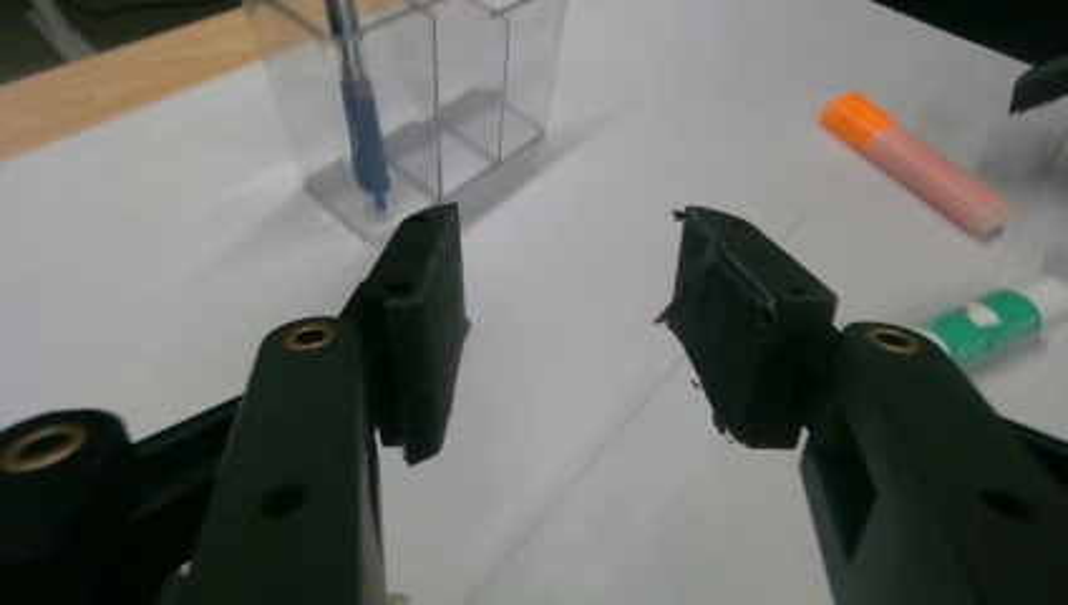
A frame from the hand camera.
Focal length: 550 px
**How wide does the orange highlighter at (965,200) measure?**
Close to 2.5 cm.

